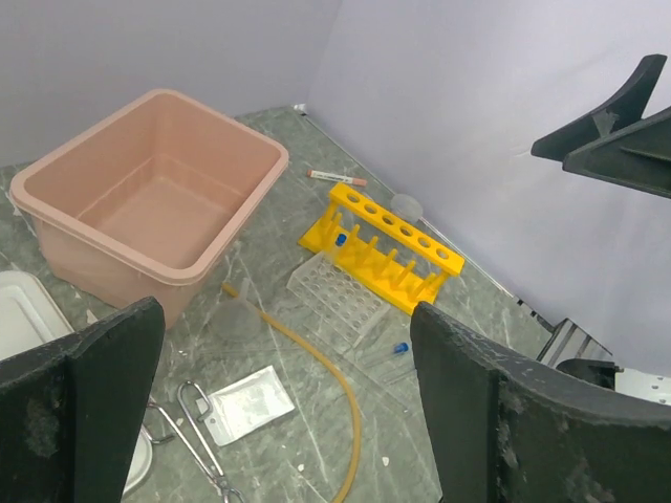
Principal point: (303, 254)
[request] Estimate the offset from the camera to the tan rubber tube in cm, expressed along x right, y up, z forward.
[reply] (-4.1, -9.1, 61.0)
[request] With the camera at the origin and axes x right, y up, z forward, what are the coordinates of the white packet in cm?
[reply] (-6.1, -17.0, 51.8)
